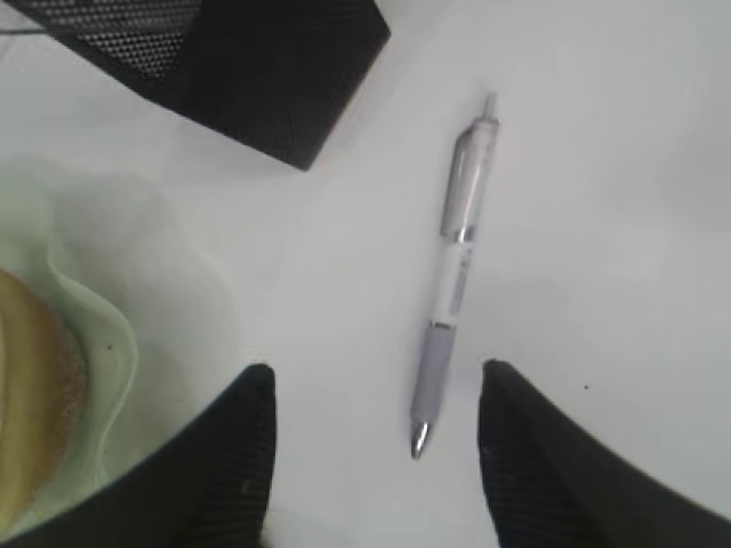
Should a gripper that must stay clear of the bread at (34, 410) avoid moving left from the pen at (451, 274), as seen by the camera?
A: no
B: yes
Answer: B
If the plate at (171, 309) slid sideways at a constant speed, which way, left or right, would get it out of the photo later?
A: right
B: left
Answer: A
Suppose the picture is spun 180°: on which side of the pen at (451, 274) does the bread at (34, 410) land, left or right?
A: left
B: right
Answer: B
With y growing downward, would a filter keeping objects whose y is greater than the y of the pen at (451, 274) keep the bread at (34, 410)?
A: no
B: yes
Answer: B
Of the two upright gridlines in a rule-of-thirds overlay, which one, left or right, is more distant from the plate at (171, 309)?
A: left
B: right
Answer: B
